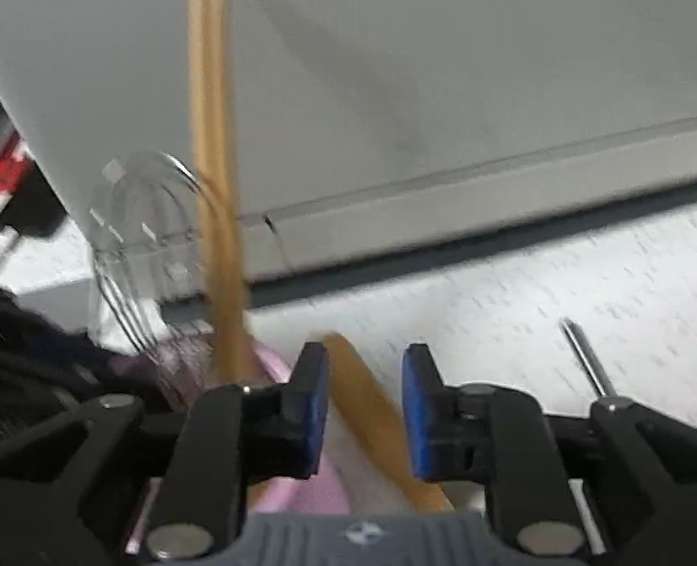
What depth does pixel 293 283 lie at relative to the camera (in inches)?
13.88

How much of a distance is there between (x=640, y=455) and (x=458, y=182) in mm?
242

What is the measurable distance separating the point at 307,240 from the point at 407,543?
0.878 ft

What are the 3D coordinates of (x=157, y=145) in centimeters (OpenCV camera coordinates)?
(-8.4, -5.9, 26.4)

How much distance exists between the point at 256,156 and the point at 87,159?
0.078 m

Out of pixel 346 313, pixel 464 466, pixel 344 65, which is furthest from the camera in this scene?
pixel 346 313

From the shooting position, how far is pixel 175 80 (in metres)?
0.240

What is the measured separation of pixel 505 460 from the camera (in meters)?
0.075

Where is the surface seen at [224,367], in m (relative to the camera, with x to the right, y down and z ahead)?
(-0.042, 0.029, 0.209)

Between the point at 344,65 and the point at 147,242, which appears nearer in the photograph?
the point at 344,65

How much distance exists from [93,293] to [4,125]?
10.10 inches

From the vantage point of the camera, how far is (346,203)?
305mm

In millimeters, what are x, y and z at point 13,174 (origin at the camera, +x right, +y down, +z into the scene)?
(-290, -87, 485)

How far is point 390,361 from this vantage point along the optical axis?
0.318 metres

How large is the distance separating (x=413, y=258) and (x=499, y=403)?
0.839 ft

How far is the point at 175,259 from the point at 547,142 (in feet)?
0.646

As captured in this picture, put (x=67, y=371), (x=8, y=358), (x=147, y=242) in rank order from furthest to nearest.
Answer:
(x=147, y=242), (x=67, y=371), (x=8, y=358)

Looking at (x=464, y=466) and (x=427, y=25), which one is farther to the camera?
(x=427, y=25)

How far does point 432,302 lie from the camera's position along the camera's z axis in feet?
1.097

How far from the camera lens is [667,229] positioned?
0.330 m

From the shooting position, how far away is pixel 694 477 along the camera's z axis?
0.233 feet

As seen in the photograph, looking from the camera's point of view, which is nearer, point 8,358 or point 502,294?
point 8,358

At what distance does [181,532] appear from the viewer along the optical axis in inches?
2.36
